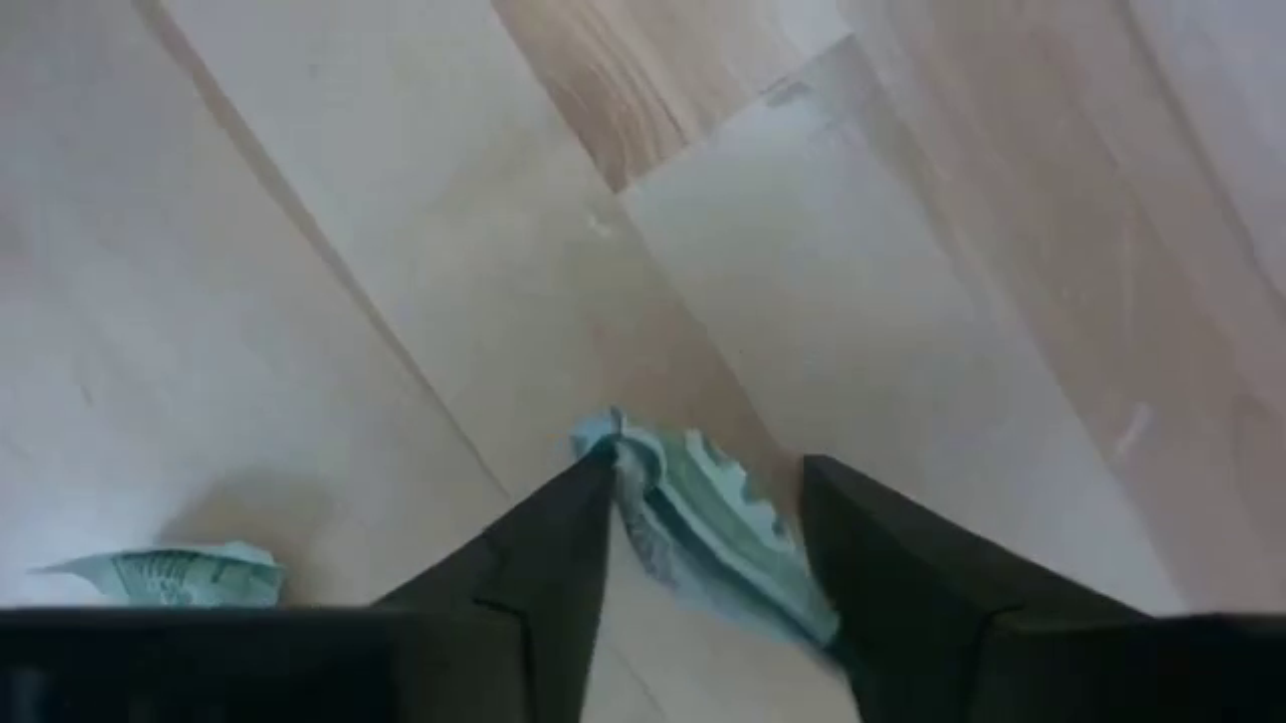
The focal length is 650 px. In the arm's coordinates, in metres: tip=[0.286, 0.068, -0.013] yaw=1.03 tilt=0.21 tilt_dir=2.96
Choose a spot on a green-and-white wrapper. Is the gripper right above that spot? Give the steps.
Green-and-white wrapper: at (708, 527)
Where the gripper would land: (707, 474)
Error right in the picture ≈ -0.001 m
Error up in the picture ≈ -0.004 m
Picture right, in the arm's axes = (cos(yaw), sin(yaw)) = (cos(1.03), sin(1.03)) = (0.515, 0.857)
Picture up, in the arm's axes = (-sin(yaw), cos(yaw)) = (-0.857, 0.515)
Move = error right · picture right + error up · picture up = -0.001 · (0.515, 0.857) + (-0.004) · (-0.857, 0.515) = (0.003, -0.003) m
New position = tip + move = (0.286, 0.068) + (0.003, -0.003) = (0.289, 0.065) m
Length of the move = √(0.003² + (-0.003)²) = 0.004 m
Lined up (within 0.02 m)? 0.004 < 0.02, so yes
